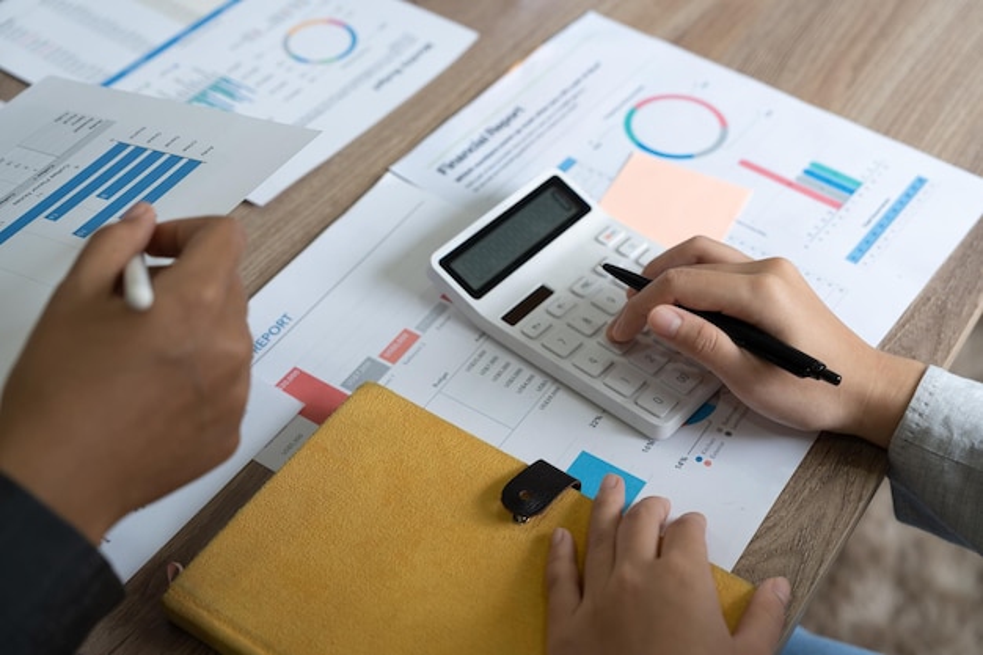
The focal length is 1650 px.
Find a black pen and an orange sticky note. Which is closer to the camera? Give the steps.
Black pen: at (745, 336), depth: about 75.2 cm
Orange sticky note: at (672, 201), depth: about 87.5 cm
Compare the depths: 75.2 < 87.5
Answer: black pen
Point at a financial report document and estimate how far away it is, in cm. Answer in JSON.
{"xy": [481, 377], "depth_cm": 78.6}
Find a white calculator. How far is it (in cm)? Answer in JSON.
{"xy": [569, 303], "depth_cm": 80.1}
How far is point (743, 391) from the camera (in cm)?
75.5
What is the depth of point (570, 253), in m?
0.822
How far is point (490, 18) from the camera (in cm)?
99.3
